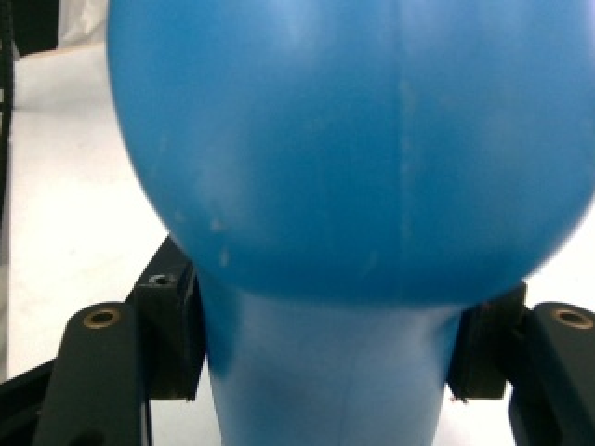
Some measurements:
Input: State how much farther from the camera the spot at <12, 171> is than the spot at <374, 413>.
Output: About 0.265 metres.
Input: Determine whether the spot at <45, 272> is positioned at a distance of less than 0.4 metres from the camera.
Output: Yes.
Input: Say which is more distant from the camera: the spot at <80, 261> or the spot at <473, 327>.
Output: The spot at <80, 261>.
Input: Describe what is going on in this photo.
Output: A smooth blue object with a wide rounded top and a narrower lower part fills most of the view. Black gripper fingers are on either side of its narrower part. Behind it is a white surface, with some darker clutter at the upper left.
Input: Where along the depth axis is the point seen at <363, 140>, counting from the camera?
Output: About 0.042 metres.
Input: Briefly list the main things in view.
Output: blue rounded object, black gripper fingers, white surface
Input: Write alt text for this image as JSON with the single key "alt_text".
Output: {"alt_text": "Close-up of a shiny blue object with a rounded top between two black gripper fingers, above a white surface"}
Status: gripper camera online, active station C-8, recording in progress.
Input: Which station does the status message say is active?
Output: C-8
